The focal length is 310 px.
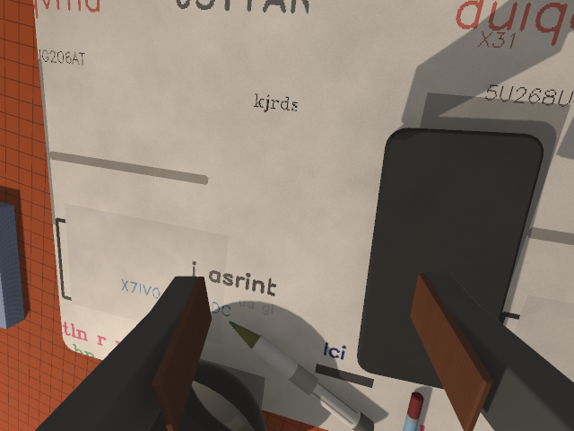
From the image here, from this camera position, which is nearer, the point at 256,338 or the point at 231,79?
the point at 231,79

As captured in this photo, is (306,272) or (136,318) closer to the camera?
(306,272)

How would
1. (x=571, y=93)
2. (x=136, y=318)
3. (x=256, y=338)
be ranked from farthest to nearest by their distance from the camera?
(x=136, y=318), (x=256, y=338), (x=571, y=93)

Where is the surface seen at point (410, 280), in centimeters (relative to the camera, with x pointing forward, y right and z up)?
(17.0, 6.8, -3.6)

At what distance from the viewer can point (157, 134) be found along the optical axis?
0.195 m

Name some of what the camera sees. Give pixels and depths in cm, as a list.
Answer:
- marker [305,380]: 19.9 cm
- phone [442,227]: 15.9 cm
- bowl [213,409]: 23.1 cm

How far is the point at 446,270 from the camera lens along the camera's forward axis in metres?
0.164

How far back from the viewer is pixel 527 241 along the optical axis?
159 mm

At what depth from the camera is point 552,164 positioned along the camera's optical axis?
14.9cm

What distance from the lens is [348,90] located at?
0.534 ft

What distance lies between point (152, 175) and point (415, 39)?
17.1 centimetres

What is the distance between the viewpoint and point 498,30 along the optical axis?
0.142 m

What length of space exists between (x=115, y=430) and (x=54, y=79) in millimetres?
224

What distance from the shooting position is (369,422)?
199 mm

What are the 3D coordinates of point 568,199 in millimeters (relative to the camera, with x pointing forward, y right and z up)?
(151, 138, 8)

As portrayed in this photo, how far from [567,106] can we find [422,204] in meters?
0.076

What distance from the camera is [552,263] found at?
159 mm

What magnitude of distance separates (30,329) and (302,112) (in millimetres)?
298
